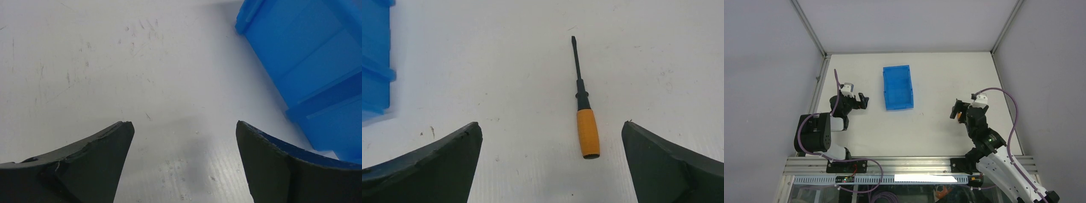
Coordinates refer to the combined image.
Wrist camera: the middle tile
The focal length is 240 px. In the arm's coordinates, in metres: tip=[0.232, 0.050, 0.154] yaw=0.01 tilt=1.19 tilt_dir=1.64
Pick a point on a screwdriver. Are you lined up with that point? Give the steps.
Screwdriver: pixel (587, 132)
Going straight down, the gripper lands at: (571, 150)
Offset right in the image ≈ 0.020 m
Offset up in the image ≈ 0.017 m
Image right, in the arm's axes = (cos(yaw), sin(yaw)) = (cos(0.01), sin(0.01)) = (1.000, 0.010)
Image up, in the arm's axes = (-sin(yaw), cos(yaw)) = (-0.010, 1.000)
Move = offset right × image right + offset up × image up = 0.020 × (1.000, 0.010) + 0.017 × (-0.010, 1.000) = (0.020, 0.017) m
Goal = tip + move = (0.232, 0.050) + (0.020, 0.017) = (0.252, 0.067) m
Distance to move = √(0.020² + 0.017²) = 0.026 m
Lined up (within 0.02 m)? 0.026 ≥ 0.02, so no
